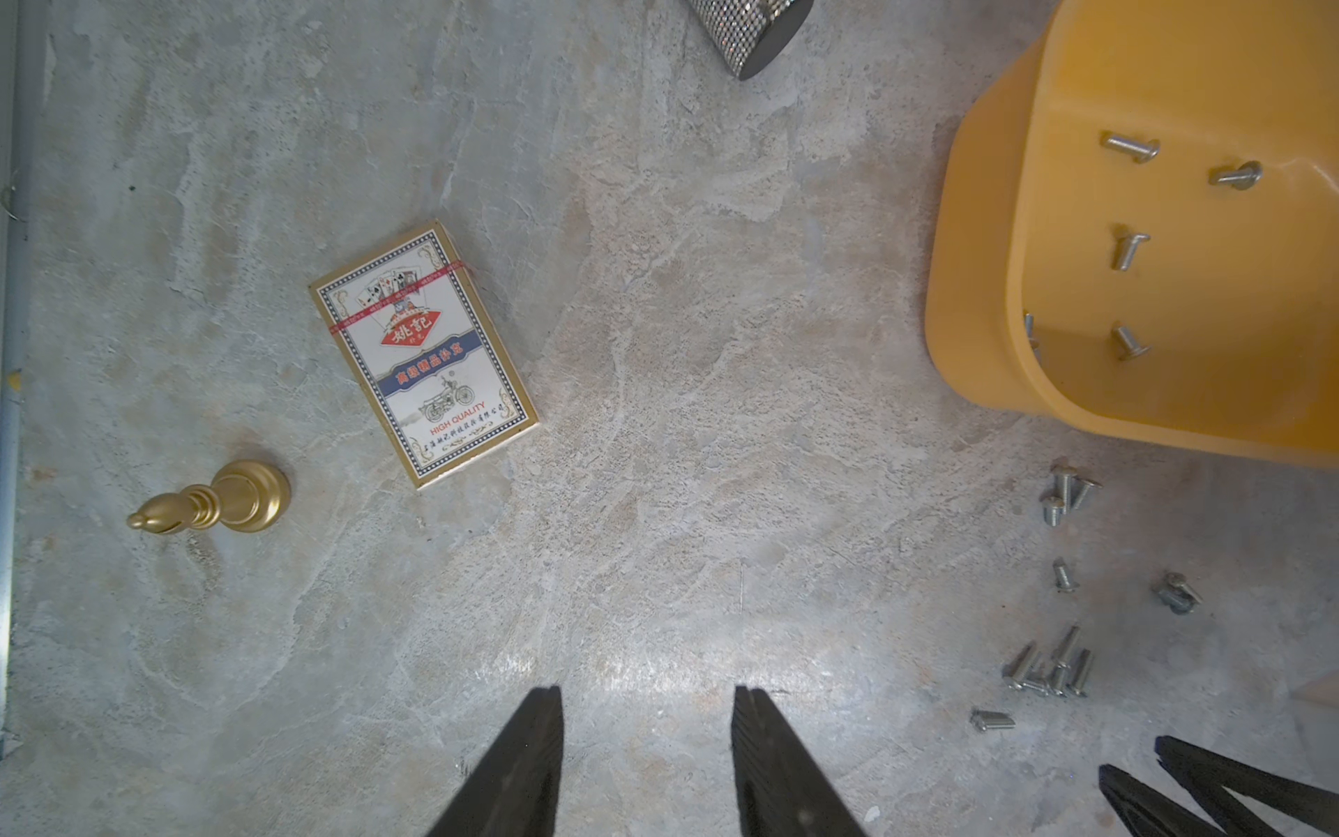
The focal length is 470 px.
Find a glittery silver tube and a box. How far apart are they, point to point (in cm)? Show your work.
Glittery silver tube: at (750, 27), depth ≈ 18.1 cm
Box: at (402, 309), depth ≈ 18.7 cm
Difference across the image ≈ 17.1 cm
Depth difference = 18.7 - 18.1 = 0.6 cm
Total distance = √(difference across the image² + depth difference²) = √(17.1² + 0.6²) = 17.1 cm
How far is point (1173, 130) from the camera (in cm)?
22.2
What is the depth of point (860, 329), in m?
0.223
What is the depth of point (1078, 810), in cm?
25.0
